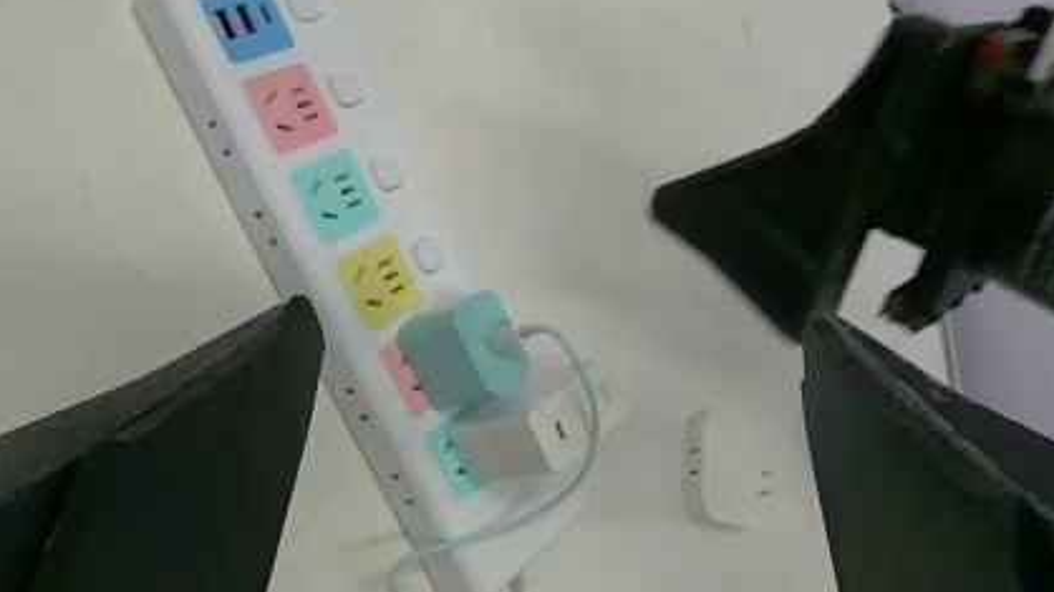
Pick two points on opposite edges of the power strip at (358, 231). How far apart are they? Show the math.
Actual size ≈ 7.9 cm
Endpoints: (270, 276), (428, 197)
Apparent size = √((428 − 270)² + (276 − 197)²) = 177 px
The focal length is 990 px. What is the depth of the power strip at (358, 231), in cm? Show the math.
Distance = focal length × actual size / apparent size = 990 × 7.9 / 177 = 44.2 cm
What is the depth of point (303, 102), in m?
0.423
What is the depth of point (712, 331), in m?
0.627
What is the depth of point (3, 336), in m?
0.345
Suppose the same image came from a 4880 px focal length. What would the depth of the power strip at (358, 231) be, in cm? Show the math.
Distance = focal length × actual size / apparent size = 4880 × 7.9 / 177 = 217.8 cm
